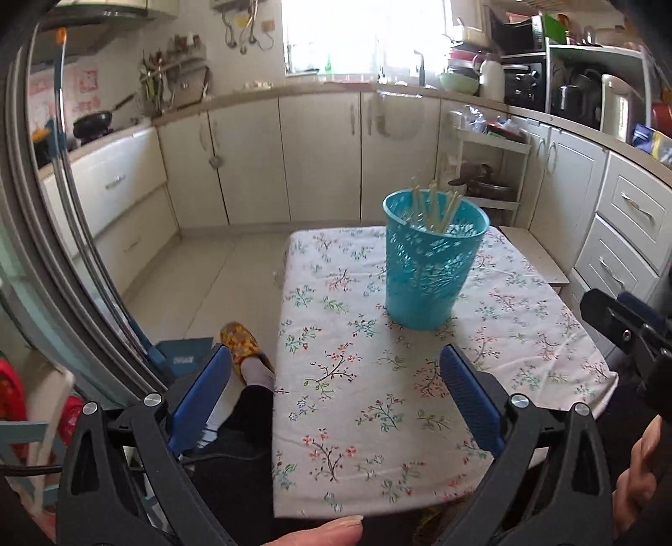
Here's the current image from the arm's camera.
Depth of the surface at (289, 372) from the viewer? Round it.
0.29 meters
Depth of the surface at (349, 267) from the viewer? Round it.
0.46 meters
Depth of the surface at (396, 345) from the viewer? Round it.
0.32 meters
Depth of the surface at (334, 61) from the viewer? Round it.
1.23 meters
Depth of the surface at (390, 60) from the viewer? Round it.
1.20 meters
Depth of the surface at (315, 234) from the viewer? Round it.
0.54 meters
